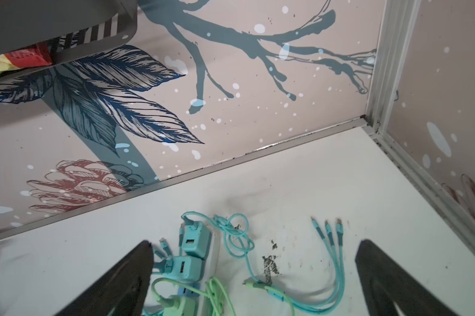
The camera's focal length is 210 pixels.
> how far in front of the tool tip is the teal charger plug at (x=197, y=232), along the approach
15.2 cm
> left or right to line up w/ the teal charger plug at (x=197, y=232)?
left
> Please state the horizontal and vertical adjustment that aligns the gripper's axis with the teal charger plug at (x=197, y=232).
left: 8.6 cm, down: 17.8 cm
